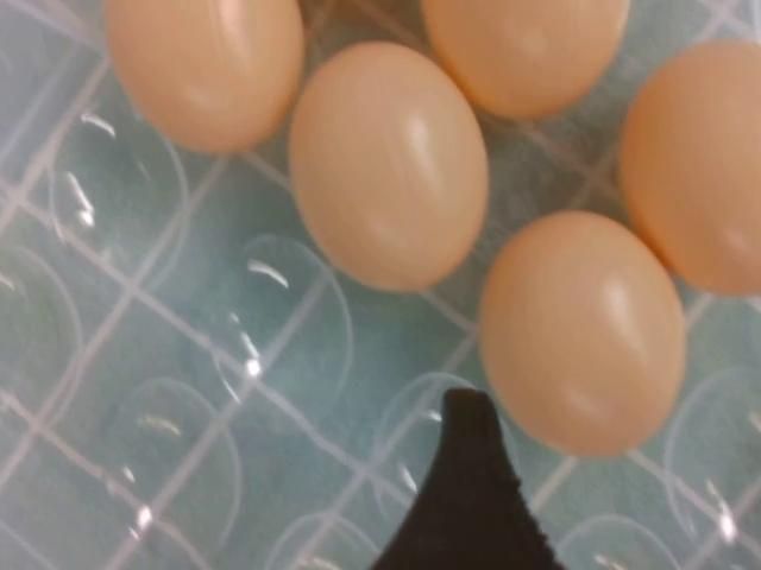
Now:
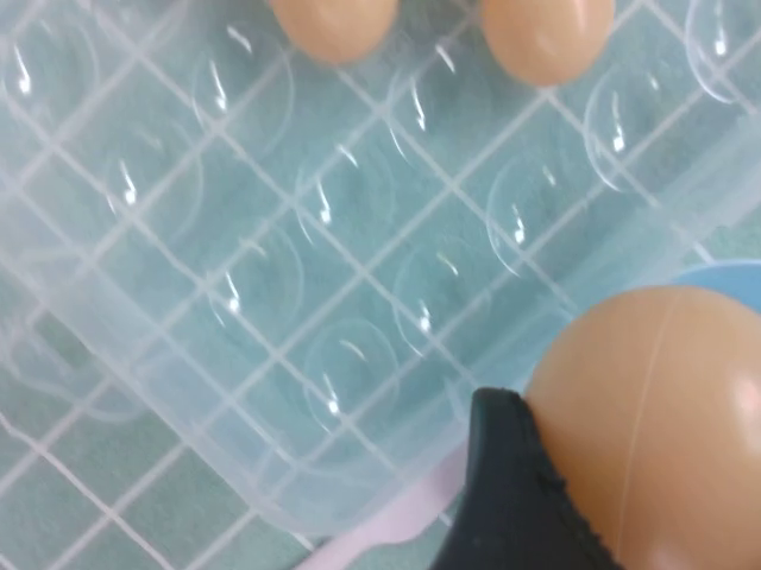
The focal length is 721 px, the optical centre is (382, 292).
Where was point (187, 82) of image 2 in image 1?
[204, 321]
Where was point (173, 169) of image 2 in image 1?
[198, 442]
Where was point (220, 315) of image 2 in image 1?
out of view
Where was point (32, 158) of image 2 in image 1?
[11, 446]
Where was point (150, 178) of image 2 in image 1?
[168, 458]
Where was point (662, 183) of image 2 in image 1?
out of view
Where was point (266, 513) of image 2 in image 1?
out of view
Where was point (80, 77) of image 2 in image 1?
[60, 331]
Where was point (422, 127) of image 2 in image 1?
hidden
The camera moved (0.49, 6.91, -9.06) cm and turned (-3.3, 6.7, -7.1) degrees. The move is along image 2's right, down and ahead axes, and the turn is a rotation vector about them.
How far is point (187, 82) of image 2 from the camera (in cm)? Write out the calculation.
Match in image 1: (204, 321)
Lens distortion: small
Corrected for the turn = (204, 321) rotated by (3.3, -6.7, 7.1) degrees = (112, 251)
Shift in y = 251 − 82 = 169 px
Pixels from centre = 251 − 292 = -41 px
Depth = (focal length × move down − pixels from centre × move ahead) / shift = (721 × 6.91 − (-41) × (-9.06)) / 169 = (4982.11 − 371.46) / 169 = 4610.65 / 169 = 27.3 cm
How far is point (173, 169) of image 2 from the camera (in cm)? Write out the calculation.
Match in image 1: (198, 442)
Lens distortion: small
Corrected for the turn = (198, 442) rotated by (3.3, -6.7, 7.1) degrees = (92, 374)
Shift in y = 374 − 169 = 205 px
Pixels from centre = 374 − 292 = 82 px
Depth = (focal length × move down − pixels from centre × move ahead) / shift = (721 × 6.91 − 82 × (-9.06)) / 205 = (4982.11 − (-742.92)) / 205 = 5725.03 / 205 = 27.9 cm
